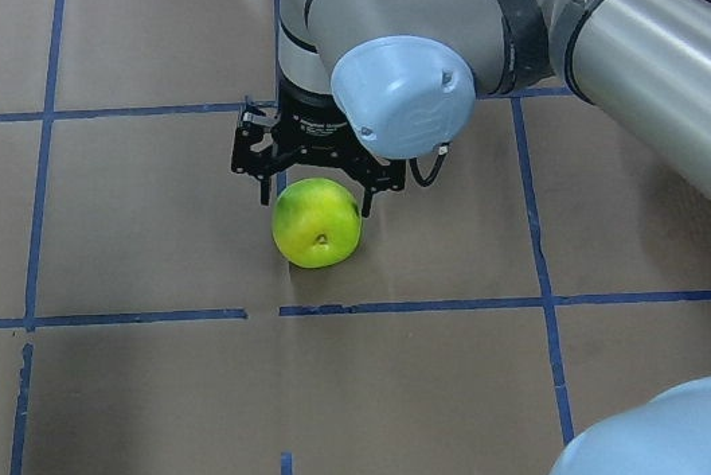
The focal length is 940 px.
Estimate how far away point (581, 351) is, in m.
0.85
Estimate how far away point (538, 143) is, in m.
0.95
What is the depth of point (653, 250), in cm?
89.1
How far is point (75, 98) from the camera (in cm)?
99.7
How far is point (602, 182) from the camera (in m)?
0.92
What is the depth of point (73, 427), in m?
0.85
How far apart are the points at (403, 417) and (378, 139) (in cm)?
33.9
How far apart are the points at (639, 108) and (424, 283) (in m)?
0.41
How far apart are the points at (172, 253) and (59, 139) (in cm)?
18.9
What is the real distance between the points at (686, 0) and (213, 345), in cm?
50.4
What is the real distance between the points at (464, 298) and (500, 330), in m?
0.04
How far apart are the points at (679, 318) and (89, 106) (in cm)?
62.4
